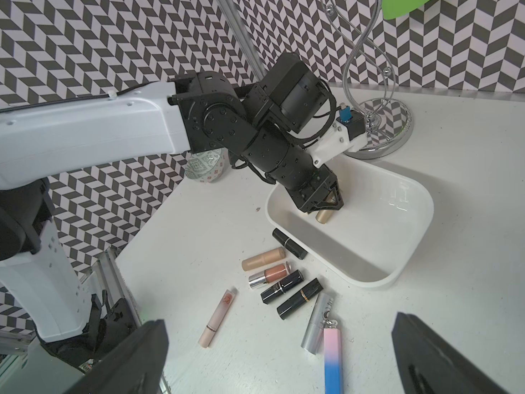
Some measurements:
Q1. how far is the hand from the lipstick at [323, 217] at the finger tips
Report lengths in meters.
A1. I estimate 0.344 meters.

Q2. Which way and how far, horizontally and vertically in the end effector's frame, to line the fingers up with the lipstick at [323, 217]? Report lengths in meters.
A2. Move the gripper 0.103 meters to the right and 0.143 meters down.

